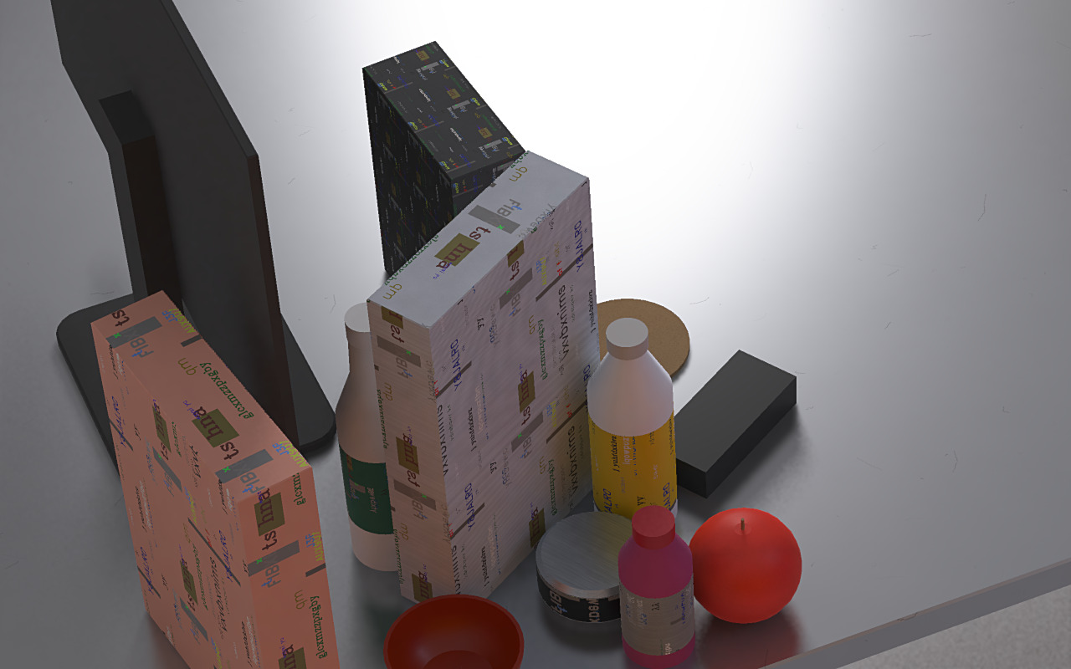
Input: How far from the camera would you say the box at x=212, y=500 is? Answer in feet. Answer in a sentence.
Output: The camera's distance to the box at x=212, y=500 comes out to 7.9 feet.
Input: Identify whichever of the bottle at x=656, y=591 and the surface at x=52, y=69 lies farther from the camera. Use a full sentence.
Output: Comparing the surface at x=52, y=69 and the bottle at x=656, y=591, the more distant object is the surface at x=52, y=69.
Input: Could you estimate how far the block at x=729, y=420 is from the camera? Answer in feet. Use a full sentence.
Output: Along the camera's viewing axis, the block at x=729, y=420 is 9.1 feet out.
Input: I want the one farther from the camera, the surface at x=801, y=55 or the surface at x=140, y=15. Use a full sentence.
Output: Looking at the surface at x=801, y=55 and the surface at x=140, y=15, the one further back is the surface at x=801, y=55.
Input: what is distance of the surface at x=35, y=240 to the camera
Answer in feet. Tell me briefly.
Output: The camera depth at the surface at x=35, y=240 is 9.8 feet.
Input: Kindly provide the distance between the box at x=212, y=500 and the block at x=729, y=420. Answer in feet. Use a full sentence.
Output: The 3D distance between the box at x=212, y=500 and the block at x=729, y=420 comes to 1.6 feet.
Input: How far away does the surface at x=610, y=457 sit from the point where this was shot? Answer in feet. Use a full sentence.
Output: In camera coordinates, the surface at x=610, y=457 has a depth of 8.8 feet.
